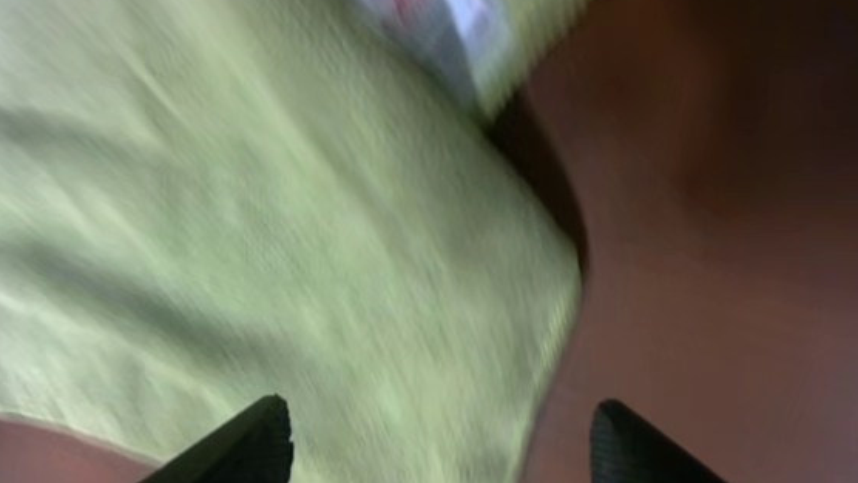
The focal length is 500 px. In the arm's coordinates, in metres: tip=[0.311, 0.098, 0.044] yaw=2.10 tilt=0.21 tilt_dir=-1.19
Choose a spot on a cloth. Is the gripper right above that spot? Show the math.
Cloth: pixel (247, 229)
Where the gripper would land: (477, 297)
Offset right in the image ≈ -0.073 m
Offset up in the image ≈ 0.015 m
Image right, in the arm's axes = (cos(yaw), sin(yaw)) = (cos(2.10), sin(2.10)) = (-0.505, 0.863)
Image up, in the arm's axes = (-sin(yaw), cos(yaw)) = (-0.863, -0.505)
Move = offset right × image right + offset up × image up = -0.073 × (-0.505, 0.863) + 0.015 × (-0.863, -0.505) = (0.024, -0.071) m
New position = tip + move = (0.311, 0.098) + (0.024, -0.071) = (0.335, 0.027) m
Distance to move = √(0.024² + (-0.071)²) = 0.075 m
Lined up (within 0.02 m)? 0.075 ≥ 0.02, so no
